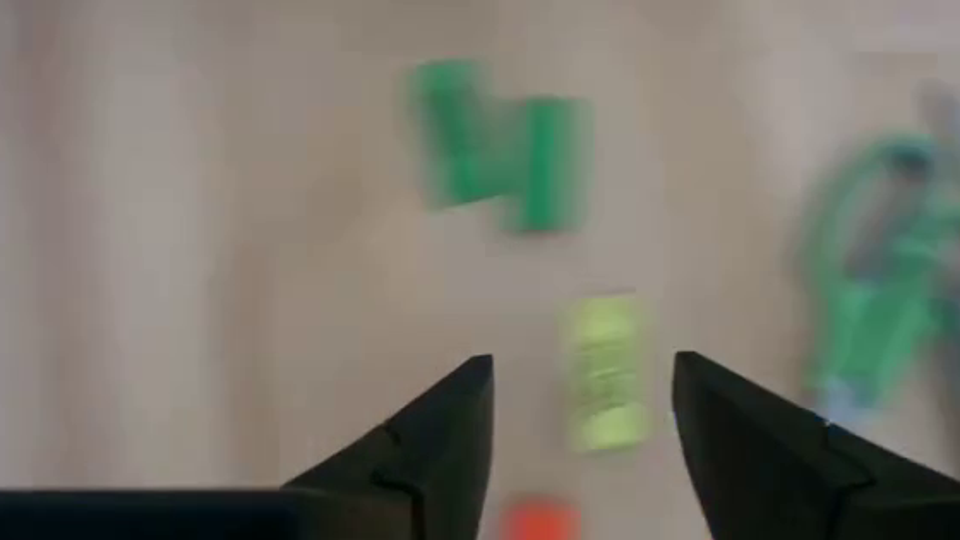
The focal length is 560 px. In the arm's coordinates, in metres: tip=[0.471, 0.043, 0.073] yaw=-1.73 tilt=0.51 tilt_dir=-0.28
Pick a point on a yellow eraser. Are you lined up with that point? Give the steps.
Yellow eraser: pixel (604, 376)
Going straight down, the gripper lands at: (544, 371)
Error right in the picture ≈ 0.021 m
Error up in the picture ≈ -0.002 m
Picture right, in the arm's axes = (cos(yaw), sin(yaw)) = (cos(-1.73), sin(-1.73)) = (-0.159, -0.987)
Picture up, in the arm's axes = (-sin(yaw), cos(yaw)) = (0.987, -0.159)
Move = error right × picture right + error up × picture up = 0.021 × (-0.159, -0.987) + (-0.002) × (0.987, -0.159) = (-0.005, -0.020) m
Target = tip + move = (0.471, 0.043) + (-0.005, -0.020) = (0.466, 0.023) m
Distance to move = √((-0.005)² + (-0.020)²) = 0.021 m
Lined up (within 0.02 m)? 0.021 ≥ 0.02, so no
